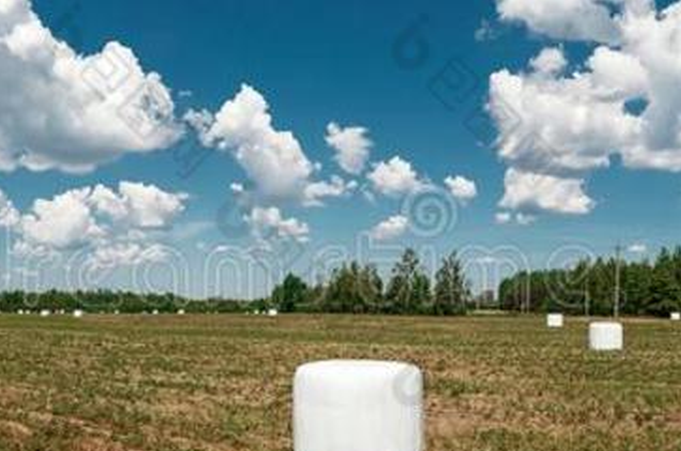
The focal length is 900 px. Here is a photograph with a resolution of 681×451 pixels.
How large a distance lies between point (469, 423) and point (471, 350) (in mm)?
20262

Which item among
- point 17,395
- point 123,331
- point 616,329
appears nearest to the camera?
point 17,395

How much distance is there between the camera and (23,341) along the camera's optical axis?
153 feet

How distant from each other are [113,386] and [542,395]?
1203 centimetres

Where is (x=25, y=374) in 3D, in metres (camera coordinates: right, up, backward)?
(-9.97, -4.74, -27.89)

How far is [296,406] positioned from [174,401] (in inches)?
315

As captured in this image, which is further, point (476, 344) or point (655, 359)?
point (476, 344)

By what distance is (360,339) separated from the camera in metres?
53.3

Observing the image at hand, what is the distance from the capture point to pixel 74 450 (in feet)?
51.4

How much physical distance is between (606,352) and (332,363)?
2607 centimetres

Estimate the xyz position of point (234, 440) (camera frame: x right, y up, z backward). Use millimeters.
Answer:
(-2181, -4425, -18246)

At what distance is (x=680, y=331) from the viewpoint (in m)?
65.1

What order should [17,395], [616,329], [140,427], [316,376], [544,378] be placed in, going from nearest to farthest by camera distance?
[316,376]
[140,427]
[17,395]
[544,378]
[616,329]

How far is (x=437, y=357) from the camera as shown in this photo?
118 ft

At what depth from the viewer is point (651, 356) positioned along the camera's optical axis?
1472 inches

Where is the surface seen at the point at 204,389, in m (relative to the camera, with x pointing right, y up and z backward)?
(-3.91, -4.73, -25.52)

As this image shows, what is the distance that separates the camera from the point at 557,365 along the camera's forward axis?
32.6 m

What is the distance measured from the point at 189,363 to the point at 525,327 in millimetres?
43038

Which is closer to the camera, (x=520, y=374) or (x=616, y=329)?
(x=520, y=374)

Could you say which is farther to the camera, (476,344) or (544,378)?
(476,344)

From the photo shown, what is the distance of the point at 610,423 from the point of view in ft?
67.2

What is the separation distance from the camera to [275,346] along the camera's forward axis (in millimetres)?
43612

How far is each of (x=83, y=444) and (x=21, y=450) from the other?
1269 mm
